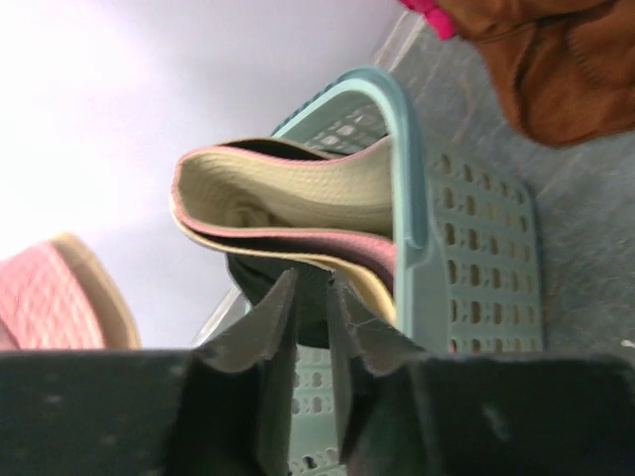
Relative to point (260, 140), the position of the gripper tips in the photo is lower.
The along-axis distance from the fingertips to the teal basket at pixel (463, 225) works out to 0.073 m.
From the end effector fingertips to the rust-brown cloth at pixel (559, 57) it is 0.279 m.
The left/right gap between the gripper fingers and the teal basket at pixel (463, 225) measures 0.091 m right.
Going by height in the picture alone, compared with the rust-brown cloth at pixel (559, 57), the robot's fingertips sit lower.
